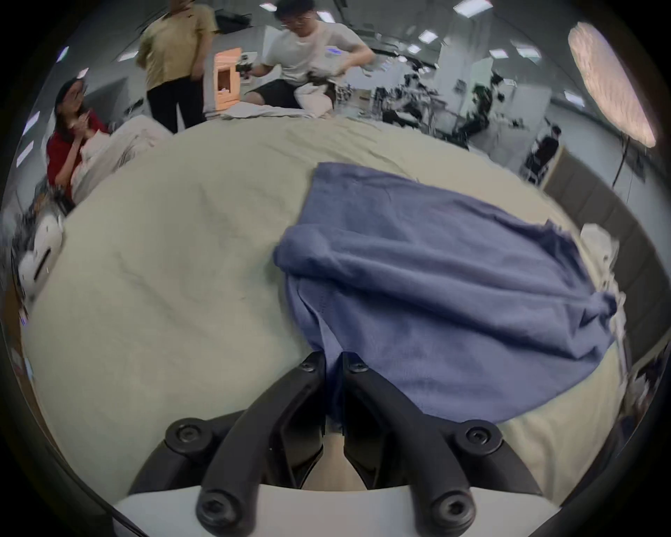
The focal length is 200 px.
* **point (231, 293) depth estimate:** 0.13 m
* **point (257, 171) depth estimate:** 0.25 m
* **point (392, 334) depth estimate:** 0.11 m
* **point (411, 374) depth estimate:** 0.10 m
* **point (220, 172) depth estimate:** 0.24 m
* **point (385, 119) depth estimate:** 2.97 m
